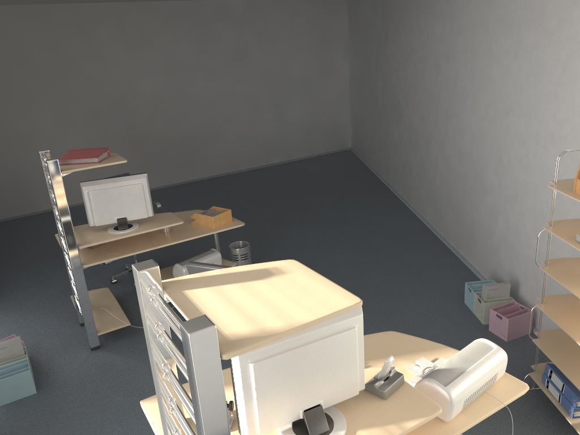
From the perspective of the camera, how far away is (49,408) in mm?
3411

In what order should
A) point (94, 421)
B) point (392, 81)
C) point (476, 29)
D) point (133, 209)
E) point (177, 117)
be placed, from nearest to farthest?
point (94, 421) < point (133, 209) < point (476, 29) < point (392, 81) < point (177, 117)

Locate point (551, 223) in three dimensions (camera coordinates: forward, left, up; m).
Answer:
(2.87, -1.50, -0.03)

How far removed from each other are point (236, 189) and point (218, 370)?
23.2 feet

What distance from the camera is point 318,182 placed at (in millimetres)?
8350

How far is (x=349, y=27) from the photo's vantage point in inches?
382

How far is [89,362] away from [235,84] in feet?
20.4

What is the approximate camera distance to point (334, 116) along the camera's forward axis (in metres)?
10.3

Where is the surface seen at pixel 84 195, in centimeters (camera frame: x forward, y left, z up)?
(395, 161, 18)

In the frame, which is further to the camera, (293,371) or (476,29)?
(476,29)

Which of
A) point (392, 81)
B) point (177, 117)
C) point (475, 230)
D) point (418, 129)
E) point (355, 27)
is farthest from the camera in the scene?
point (355, 27)

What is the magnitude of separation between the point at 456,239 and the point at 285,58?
5.51 meters

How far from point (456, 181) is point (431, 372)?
339 cm

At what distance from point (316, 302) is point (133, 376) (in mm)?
2636

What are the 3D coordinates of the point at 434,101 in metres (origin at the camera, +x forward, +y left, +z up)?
(5.56, -1.60, 1.29)

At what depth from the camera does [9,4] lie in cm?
686

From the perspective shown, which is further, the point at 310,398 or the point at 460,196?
the point at 460,196

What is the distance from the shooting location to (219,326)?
144 cm

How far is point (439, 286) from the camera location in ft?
15.3

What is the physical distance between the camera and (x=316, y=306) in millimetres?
1511

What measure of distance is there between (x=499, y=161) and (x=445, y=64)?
147 centimetres

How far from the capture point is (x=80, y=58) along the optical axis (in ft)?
24.9

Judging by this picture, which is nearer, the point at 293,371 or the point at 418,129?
the point at 293,371
